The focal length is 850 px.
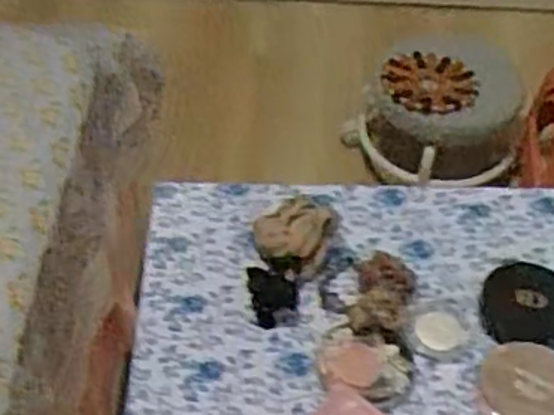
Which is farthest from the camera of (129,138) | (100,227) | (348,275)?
(129,138)

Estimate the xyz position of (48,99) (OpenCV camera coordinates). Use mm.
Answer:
(-236, -112, 882)

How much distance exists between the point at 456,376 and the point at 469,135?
2.673ft

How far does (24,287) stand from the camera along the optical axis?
736mm

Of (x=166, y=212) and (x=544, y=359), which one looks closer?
(x=544, y=359)

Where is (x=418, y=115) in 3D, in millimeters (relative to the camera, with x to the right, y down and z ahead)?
(226, -147, 1367)

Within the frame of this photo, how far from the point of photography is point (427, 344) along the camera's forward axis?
62.4cm

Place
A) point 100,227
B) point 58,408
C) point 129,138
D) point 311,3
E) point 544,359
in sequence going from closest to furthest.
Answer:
point 544,359
point 58,408
point 100,227
point 129,138
point 311,3

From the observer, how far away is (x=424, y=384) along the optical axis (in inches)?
23.62

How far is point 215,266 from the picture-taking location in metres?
0.671

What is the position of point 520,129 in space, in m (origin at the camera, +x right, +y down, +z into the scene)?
(0.378, -0.122, 1.329)

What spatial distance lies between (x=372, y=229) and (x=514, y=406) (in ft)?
0.616

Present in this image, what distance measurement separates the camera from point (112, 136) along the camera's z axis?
1.008 meters

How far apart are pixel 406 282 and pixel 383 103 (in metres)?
0.810

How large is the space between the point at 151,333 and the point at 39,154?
285 millimetres

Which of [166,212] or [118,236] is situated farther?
[118,236]

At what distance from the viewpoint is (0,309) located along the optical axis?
0.717 metres

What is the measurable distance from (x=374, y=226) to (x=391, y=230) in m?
0.015

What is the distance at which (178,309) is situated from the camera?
64.2 cm

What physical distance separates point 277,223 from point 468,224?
0.524 feet

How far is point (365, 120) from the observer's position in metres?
1.464

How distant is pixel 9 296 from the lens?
2.384ft

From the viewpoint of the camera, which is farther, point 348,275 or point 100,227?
point 100,227
